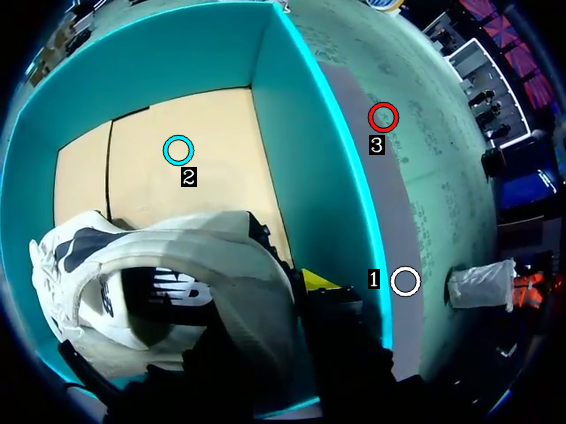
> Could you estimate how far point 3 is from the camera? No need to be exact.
Approx. 143 cm.
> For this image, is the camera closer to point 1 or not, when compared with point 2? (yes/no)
No.
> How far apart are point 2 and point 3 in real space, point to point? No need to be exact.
Approx. 176 cm.
